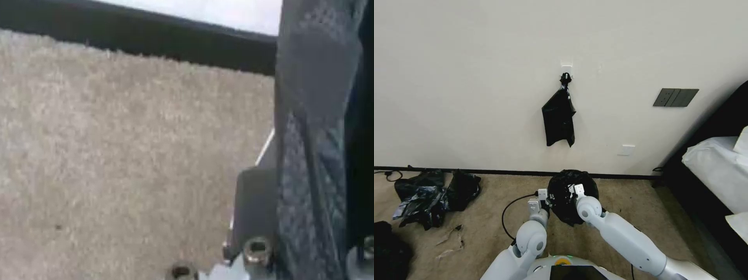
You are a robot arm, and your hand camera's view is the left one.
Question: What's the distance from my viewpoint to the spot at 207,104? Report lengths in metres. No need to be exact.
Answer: Around 0.55m

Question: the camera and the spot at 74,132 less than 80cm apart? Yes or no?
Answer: Yes

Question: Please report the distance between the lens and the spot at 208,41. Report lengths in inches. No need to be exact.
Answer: Around 22in

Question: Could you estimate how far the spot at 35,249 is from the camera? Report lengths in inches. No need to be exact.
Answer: Around 18in

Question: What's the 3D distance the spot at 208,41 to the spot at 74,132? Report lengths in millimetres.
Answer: Around 194mm

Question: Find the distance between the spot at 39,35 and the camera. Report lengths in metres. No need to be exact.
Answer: Around 0.58m

